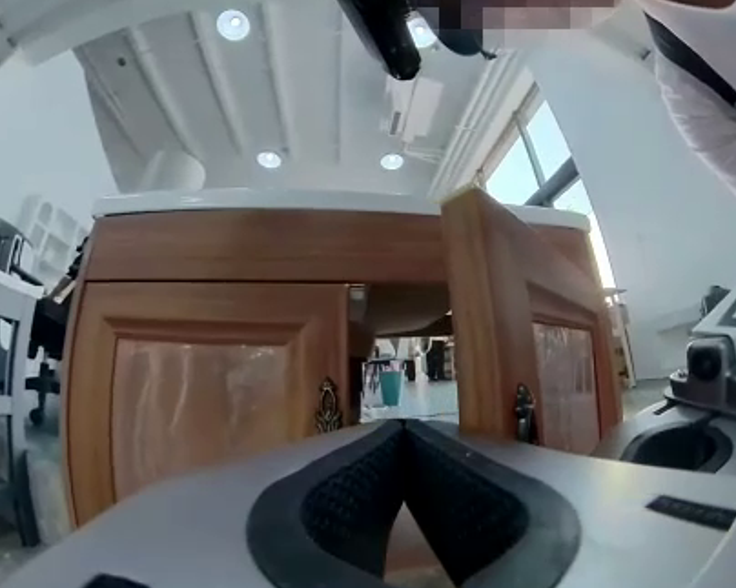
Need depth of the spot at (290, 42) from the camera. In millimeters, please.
About 4304 millimeters from the camera.
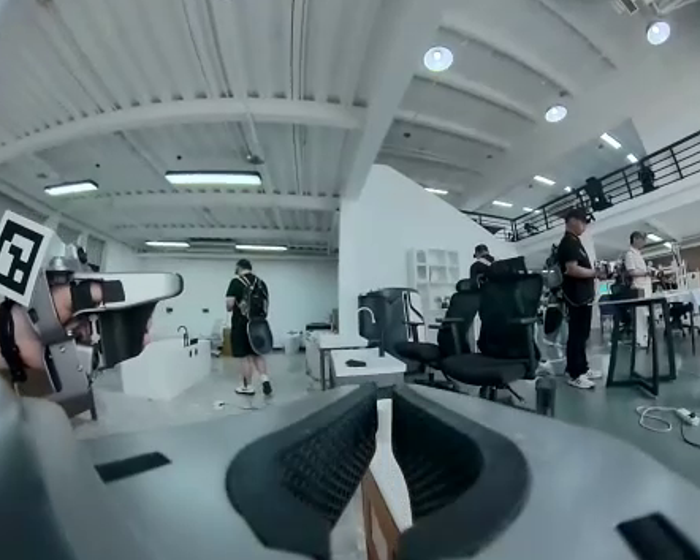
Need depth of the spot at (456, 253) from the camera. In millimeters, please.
About 4454 millimeters from the camera.
